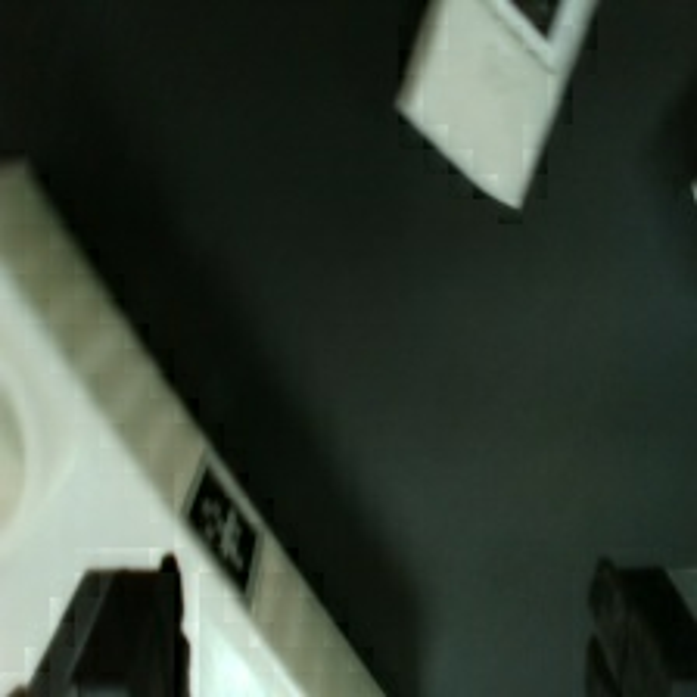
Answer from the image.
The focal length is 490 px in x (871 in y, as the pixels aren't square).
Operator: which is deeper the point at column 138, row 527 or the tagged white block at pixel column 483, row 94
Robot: the point at column 138, row 527
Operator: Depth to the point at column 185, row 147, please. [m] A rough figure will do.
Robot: about 0.14 meters
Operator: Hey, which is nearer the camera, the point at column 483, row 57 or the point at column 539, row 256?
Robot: the point at column 483, row 57
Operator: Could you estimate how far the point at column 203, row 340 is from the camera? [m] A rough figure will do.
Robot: about 0.15 meters
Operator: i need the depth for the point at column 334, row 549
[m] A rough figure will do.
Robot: about 0.16 meters
